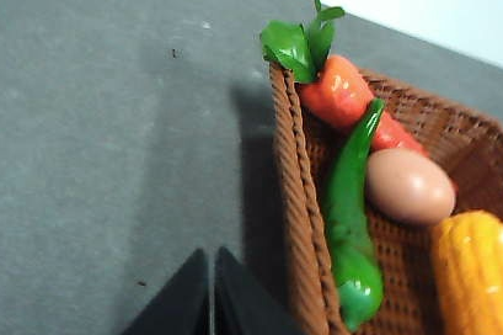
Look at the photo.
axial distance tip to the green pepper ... 16 cm
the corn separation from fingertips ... 19 cm
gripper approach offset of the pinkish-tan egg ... 20 cm
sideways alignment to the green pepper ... Right by 7 cm
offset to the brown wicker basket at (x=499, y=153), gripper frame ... Right by 21 cm, down by 9 cm and forward by 28 cm
